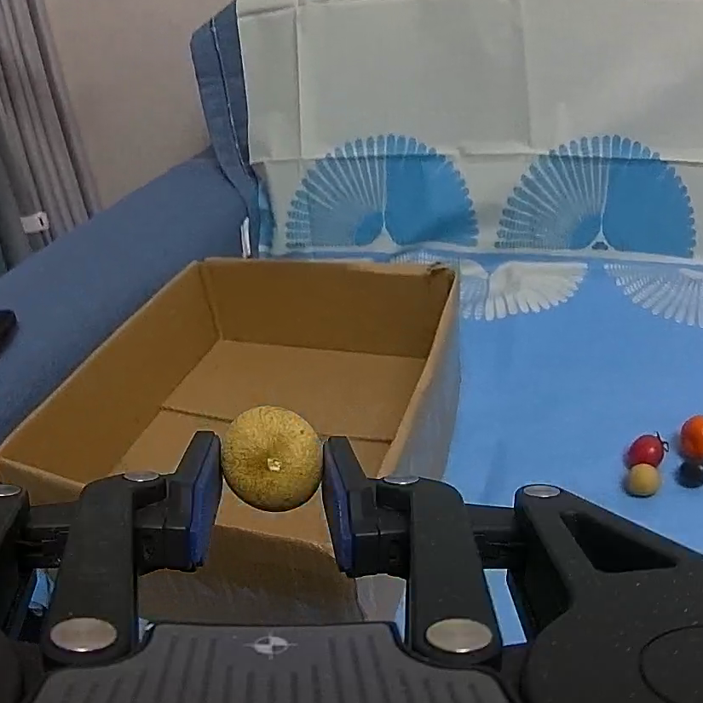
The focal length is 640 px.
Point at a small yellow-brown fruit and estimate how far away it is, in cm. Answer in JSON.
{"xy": [271, 450], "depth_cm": 13.4}
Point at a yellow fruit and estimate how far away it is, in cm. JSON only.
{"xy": [641, 481], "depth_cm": 43.1}
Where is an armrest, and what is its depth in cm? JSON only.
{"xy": [72, 292], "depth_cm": 62.6}
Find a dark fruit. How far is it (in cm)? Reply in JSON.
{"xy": [693, 473], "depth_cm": 42.1}
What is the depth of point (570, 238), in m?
0.76
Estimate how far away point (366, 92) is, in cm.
81.1
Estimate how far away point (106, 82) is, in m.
1.18
